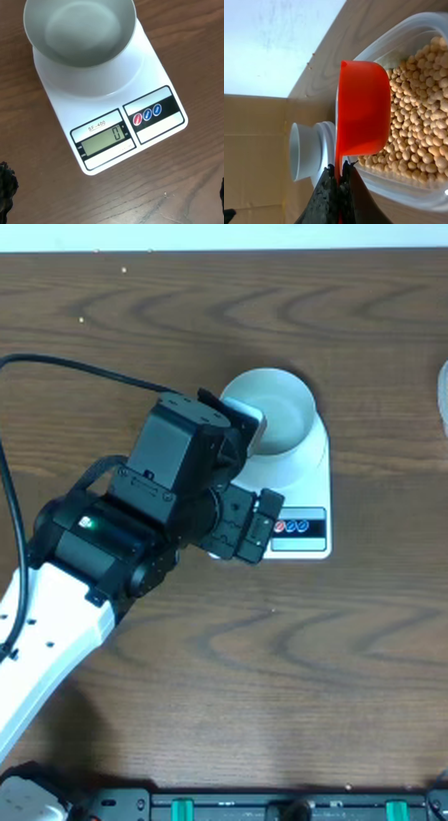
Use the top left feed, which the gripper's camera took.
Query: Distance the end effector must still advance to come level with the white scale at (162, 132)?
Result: 0.171 meters.
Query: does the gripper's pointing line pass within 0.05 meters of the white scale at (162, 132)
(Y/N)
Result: N.
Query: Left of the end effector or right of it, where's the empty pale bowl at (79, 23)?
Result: Left.
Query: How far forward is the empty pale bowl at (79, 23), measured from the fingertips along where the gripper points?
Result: 0.223 meters.
